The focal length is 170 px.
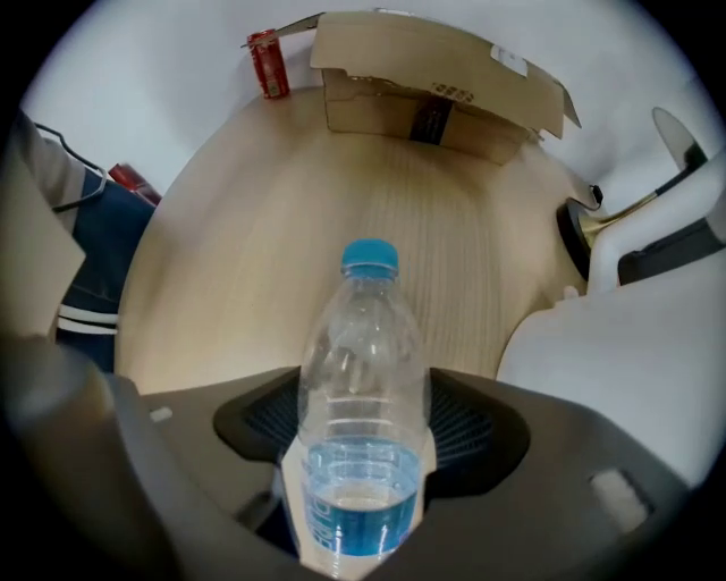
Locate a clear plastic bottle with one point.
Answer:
(363,387)

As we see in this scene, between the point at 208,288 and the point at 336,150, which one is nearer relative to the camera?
the point at 208,288

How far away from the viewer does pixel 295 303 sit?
5.84 inches

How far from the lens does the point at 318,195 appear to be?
0.177 meters

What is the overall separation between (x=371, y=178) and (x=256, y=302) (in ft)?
0.603

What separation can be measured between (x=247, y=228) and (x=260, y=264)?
0.181ft

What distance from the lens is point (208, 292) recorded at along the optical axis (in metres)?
0.155

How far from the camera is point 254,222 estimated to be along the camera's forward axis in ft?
0.565

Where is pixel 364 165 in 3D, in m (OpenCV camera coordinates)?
(0.000, -0.153, 0.187)

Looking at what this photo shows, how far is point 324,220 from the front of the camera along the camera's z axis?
6.62 inches

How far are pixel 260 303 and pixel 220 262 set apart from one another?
81 millimetres

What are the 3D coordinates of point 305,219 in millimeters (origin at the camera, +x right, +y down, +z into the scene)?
(-63, -72, 170)

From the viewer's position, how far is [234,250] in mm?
165

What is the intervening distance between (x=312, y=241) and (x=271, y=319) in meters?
0.085

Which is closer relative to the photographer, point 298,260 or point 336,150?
point 298,260

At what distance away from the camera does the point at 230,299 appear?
152 millimetres

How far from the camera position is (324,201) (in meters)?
0.175
